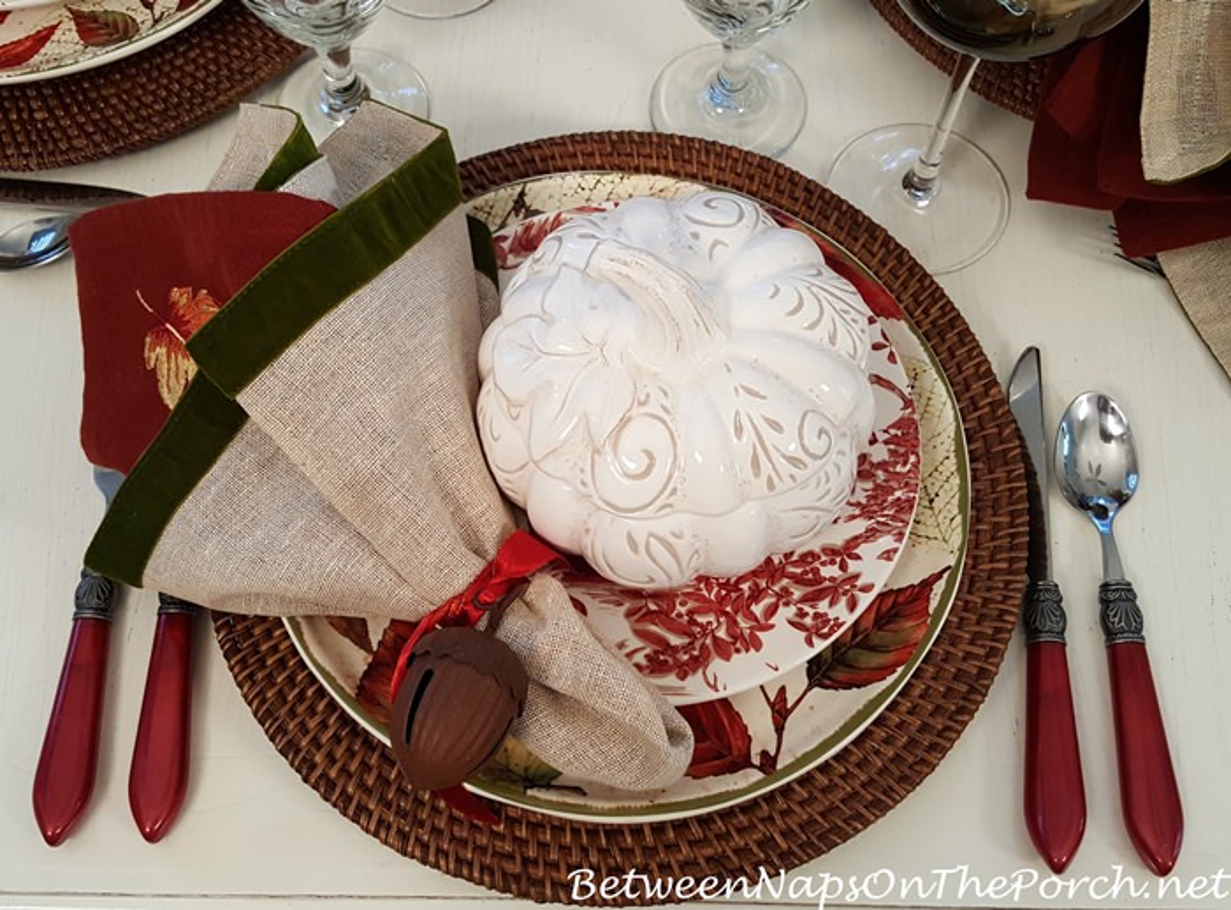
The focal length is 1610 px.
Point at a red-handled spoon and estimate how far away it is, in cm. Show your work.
Pixel: (1122, 625)
Edge pixels: (1084, 393), (1161, 872)
Size in pixels = sqrt((1161 - 1084)**2 + (872 - 393)**2) = 485 px
Physical size ~ 21.0 cm
Distance from the camera = focal length * physical size / size in pixels = 1610 * 21.0 / 485 = 69.7 cm
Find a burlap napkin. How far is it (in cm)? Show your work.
Pixel: (363, 437)
Edge pixels: (225, 162), (579, 775)
Size in pixels = sqrt((579 - 225)**2 + (775 - 162)**2) = 708 px
Physical size ~ 26.7 cm
Distance from the camera = focal length * physical size / size in pixels = 1610 * 26.7 / 708 = 60.7 cm
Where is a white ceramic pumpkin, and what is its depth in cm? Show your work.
Pixel: (676, 389)
Edge pixels: (482, 439), (869, 337)
Size in pixels = sqrt((869 - 482)**2 + (439 - 337)**2) = 400 px
Physical size ~ 15.0 cm
Distance from the camera = focal length * physical size / size in pixels = 1610 * 15.0 / 400 = 60.4 cm
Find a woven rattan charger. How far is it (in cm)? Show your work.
Pixel: (764, 815)
Edge pixels: (447, 872), (968, 330)
Size in pixels = sqrt((968 - 447)**2 + (872 - 330)**2) = 752 px
Physical size ~ 30.8 cm
Distance from the camera = focal length * physical size / size in pixels = 1610 * 30.8 / 752 = 65.9 cm
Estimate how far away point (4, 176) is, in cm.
77.3
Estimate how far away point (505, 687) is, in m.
0.57
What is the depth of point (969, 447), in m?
0.71
